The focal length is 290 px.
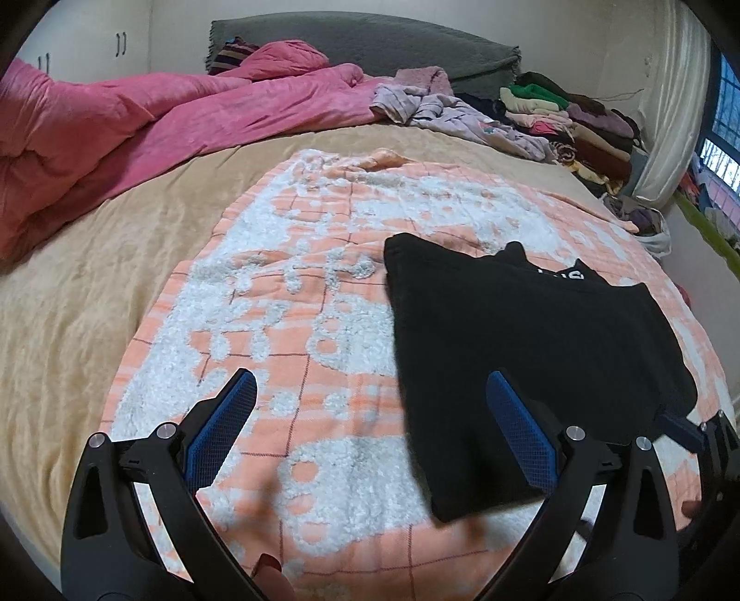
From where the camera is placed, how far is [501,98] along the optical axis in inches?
56.46

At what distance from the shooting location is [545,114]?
116.3cm

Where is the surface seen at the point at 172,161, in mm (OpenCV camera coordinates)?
(-421, -284, 449)

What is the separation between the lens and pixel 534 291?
257 millimetres

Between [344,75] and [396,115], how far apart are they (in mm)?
534

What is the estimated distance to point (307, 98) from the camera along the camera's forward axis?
0.647 metres

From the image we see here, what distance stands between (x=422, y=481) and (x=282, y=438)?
0.089 m

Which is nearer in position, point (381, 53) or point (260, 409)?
point (260, 409)

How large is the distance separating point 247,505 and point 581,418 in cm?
23.4

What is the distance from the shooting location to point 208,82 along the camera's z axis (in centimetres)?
60.7

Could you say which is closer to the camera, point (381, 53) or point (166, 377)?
point (166, 377)

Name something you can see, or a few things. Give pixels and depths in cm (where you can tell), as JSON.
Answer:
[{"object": "grey headboard cover", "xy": [370, 40]}, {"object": "black garment", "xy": [522, 351], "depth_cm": 19.6}, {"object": "peach-and-white blanket", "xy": [287, 295], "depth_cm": 22.8}, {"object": "beige bedspread", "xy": [93, 277]}, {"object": "crumpled pink duvet", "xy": [139, 115]}]

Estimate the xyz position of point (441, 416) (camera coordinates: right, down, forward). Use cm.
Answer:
(4.3, 7.3, 15.7)

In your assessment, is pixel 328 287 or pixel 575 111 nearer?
pixel 328 287

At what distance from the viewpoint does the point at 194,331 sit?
0.639 feet

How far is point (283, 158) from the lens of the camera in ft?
1.597

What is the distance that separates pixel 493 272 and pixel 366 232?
5.46 inches

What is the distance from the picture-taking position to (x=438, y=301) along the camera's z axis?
0.222 m
